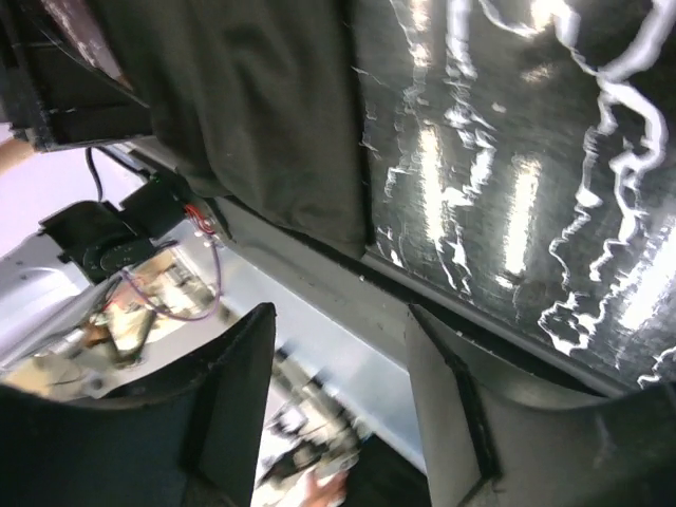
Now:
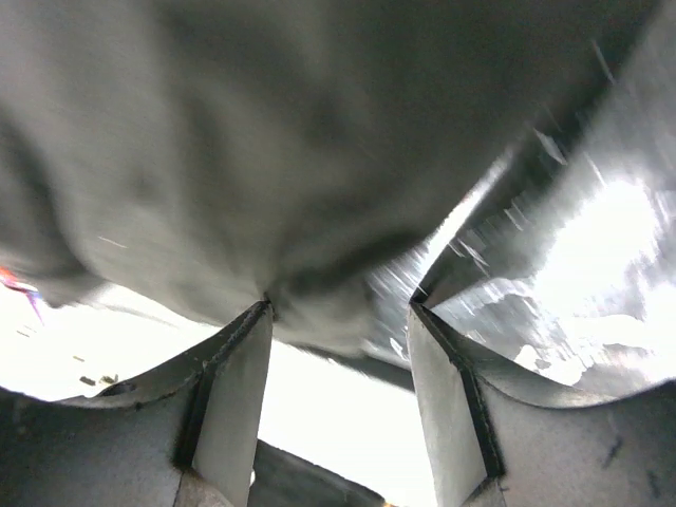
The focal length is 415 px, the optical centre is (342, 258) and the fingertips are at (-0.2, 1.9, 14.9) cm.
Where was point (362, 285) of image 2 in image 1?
[360, 199]
